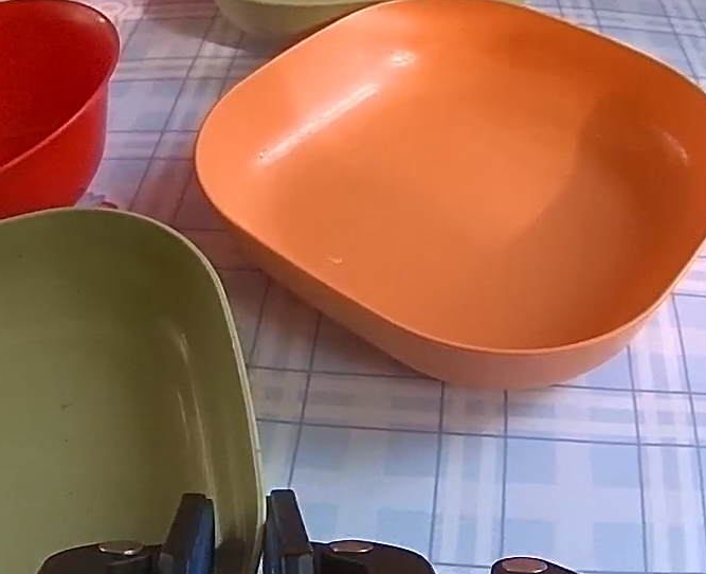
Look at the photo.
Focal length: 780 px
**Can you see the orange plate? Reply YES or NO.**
YES

